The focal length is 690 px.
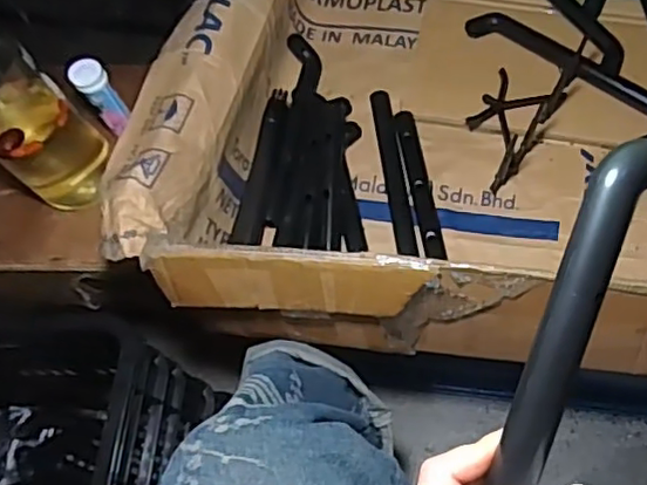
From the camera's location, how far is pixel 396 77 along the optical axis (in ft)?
2.753

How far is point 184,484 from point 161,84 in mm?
431

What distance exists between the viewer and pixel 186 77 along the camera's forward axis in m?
0.728

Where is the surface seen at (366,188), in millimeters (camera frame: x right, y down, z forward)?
(51, -61, 789)

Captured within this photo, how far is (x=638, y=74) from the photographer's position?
0.760 m

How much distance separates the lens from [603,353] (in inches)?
24.25

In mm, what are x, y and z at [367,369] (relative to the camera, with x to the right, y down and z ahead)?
(58, 161, 879)

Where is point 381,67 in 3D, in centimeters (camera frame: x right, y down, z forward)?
(7.3, -21.1, 85.2)

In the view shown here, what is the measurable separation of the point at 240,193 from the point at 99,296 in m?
0.226

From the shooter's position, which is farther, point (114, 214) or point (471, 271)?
point (114, 214)

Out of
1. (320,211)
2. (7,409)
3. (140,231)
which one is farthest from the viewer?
(7,409)

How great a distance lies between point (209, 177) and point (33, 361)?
0.417 meters

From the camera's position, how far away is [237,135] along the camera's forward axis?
0.788 m

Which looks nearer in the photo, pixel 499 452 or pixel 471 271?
pixel 499 452

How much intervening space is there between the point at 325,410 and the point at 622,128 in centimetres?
46.8

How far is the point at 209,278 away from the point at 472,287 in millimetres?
231

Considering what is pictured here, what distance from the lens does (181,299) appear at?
67.2 centimetres

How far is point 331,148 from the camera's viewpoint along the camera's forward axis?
0.761 metres

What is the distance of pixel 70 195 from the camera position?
875 mm

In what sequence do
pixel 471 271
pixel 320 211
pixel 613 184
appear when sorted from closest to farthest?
pixel 613 184 < pixel 471 271 < pixel 320 211

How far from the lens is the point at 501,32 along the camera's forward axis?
805 mm

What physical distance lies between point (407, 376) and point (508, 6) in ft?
1.576

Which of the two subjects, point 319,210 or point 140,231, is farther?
point 319,210
